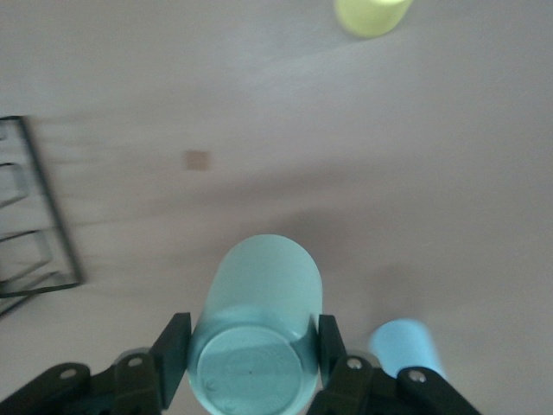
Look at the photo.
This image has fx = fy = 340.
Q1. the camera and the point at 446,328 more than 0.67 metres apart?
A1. No.

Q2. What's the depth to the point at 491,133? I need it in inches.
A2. 14.8 inches.

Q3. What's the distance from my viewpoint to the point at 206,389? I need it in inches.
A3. 5.4 inches.

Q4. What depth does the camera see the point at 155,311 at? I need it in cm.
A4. 45.9 centimetres.

